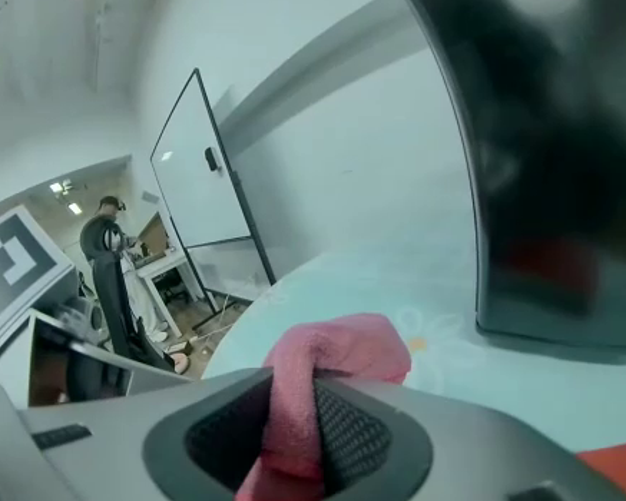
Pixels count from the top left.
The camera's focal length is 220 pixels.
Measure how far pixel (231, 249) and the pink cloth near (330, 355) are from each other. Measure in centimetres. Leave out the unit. 177.8
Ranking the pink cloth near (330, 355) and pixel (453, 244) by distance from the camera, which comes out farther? pixel (453, 244)
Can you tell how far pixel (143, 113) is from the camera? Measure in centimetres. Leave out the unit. 162.8
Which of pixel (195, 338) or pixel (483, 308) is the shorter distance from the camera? pixel (483, 308)
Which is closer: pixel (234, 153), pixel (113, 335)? pixel (113, 335)
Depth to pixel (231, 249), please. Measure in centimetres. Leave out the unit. 173.4
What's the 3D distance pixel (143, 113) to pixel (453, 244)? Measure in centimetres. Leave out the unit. 273.8
